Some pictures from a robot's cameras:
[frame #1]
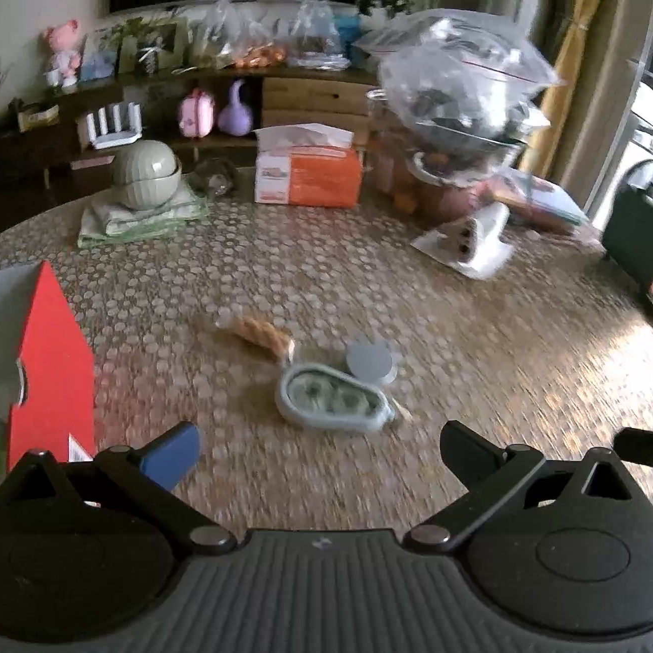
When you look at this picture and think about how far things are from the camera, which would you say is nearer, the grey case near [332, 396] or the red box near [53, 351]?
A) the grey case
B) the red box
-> B
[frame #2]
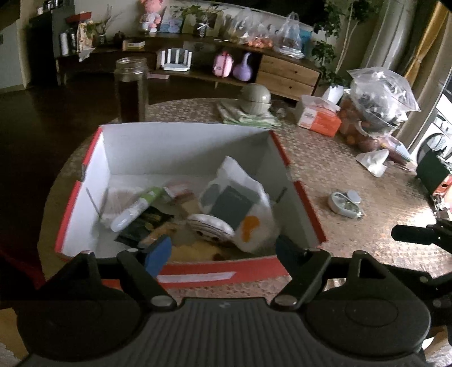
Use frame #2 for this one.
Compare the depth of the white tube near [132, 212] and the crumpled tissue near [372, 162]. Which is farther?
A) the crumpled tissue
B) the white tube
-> A
